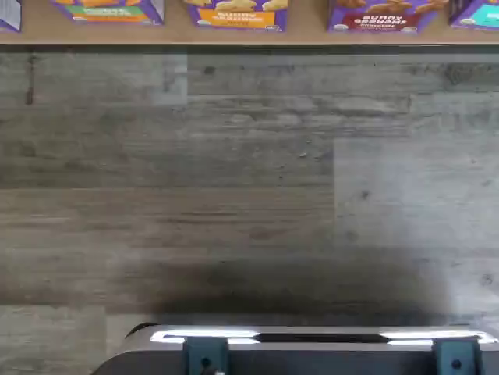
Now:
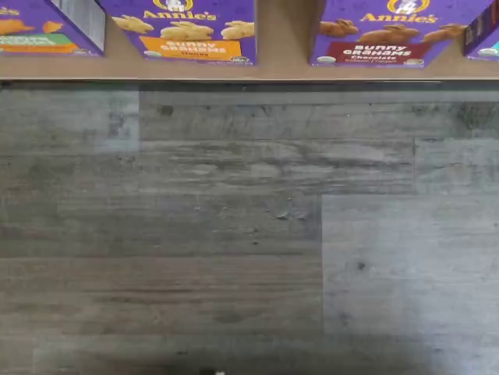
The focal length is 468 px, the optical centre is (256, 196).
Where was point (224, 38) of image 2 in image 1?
[263, 10]
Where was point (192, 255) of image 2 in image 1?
[230, 186]
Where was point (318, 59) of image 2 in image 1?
[334, 27]
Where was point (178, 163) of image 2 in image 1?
[219, 113]
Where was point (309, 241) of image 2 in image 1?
[323, 175]
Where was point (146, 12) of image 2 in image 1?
out of view
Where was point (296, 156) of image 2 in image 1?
[314, 108]
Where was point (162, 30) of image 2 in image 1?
[217, 4]
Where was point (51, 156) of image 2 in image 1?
[118, 107]
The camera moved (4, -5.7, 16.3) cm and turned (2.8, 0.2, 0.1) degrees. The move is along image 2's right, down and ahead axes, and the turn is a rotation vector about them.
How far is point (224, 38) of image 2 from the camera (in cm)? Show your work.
Match in image 1: (263, 10)
Lens distortion: small
With the camera's turn undone = (263, 10) rotated by (-2.8, -0.2, -0.1) degrees = (261, 36)
Disparity in x = 261 - 224 = 37 px
Pixels from centre = 261 - 256 = 5 px
Depth = (focal length * move right - pixels from centre * move ahead) / disparity = (468 * 4 - 5 * 16.3) / 37 = (1872 - 81.5) / 37 = 1790.5 / 37 = 48.4 cm
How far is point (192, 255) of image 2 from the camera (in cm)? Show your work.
Match in image 1: (230, 186)
Lens distortion: small
With the camera's turn undone = (230, 186) rotated by (-2.8, -0.2, -0.1) degrees = (228, 209)
Disparity in y = 209 - 255 = -46 px
Pixels from centre = 209 - 196 = 13 px
Depth = (focal length * move down - pixels from centre * move ahead) / disparity = (468 * (-5.7) - 13 * 16.3) / (-46) = (-2667.6 - 211.9) / (-46) = -2879.5 / (-46) = 62.6 cm
